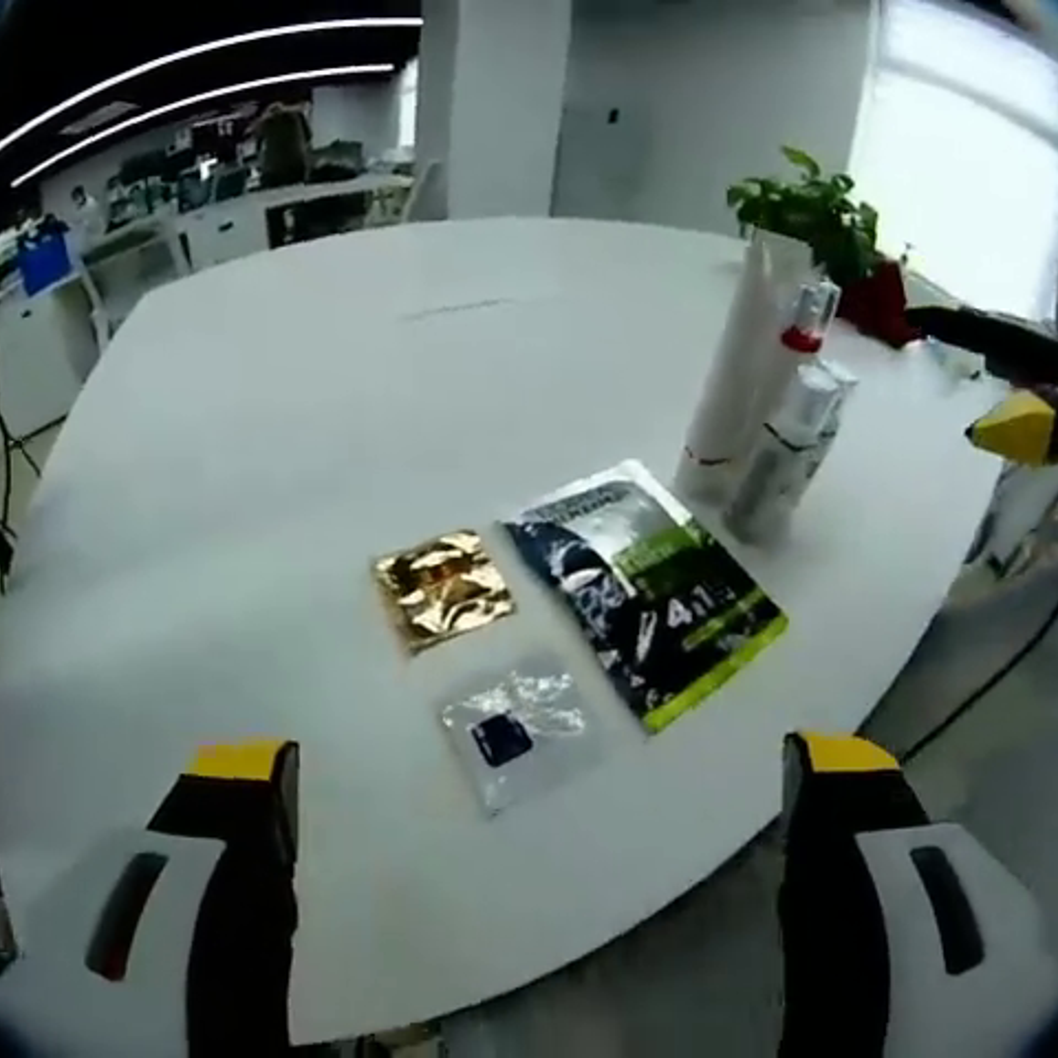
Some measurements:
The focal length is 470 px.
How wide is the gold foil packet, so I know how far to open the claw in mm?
61 mm
